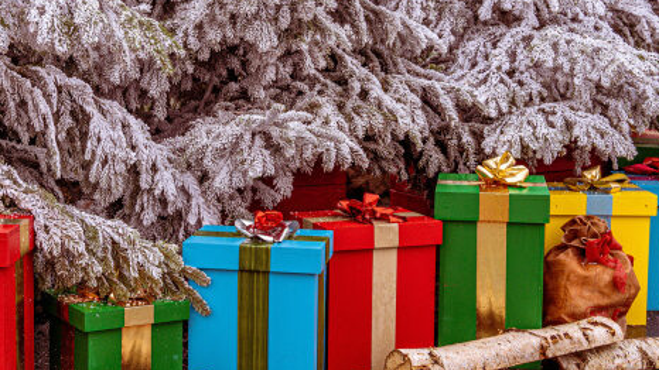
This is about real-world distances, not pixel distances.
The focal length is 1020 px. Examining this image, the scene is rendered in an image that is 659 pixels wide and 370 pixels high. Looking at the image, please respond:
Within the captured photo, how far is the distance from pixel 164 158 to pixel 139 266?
0.73m

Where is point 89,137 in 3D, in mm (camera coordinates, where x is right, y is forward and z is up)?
(-905, 3798, 179)

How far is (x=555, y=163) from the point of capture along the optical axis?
497 cm

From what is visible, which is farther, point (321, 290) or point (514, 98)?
point (514, 98)

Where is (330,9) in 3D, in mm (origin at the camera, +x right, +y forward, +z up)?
(3, 4404, 759)

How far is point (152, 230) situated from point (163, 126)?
0.71 m

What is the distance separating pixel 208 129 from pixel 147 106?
49cm

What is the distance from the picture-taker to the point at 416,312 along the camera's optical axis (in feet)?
12.9

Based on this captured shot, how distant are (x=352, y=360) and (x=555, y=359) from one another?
0.76 m

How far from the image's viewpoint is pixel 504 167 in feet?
13.4

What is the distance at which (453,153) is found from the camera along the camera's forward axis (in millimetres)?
4692

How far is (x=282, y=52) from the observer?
4378 millimetres

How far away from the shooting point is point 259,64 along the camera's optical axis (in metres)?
4.39

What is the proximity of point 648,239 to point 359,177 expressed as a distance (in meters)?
1.32

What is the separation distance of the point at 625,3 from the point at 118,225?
3121mm

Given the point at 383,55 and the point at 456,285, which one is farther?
the point at 383,55

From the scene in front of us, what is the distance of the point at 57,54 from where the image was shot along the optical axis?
3.73 metres

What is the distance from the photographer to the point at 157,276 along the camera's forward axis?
3.34 m

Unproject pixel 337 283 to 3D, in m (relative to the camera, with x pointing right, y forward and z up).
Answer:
(0.03, 3.79, -0.36)

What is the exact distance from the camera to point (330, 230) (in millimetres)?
3713

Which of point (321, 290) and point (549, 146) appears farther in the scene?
point (549, 146)
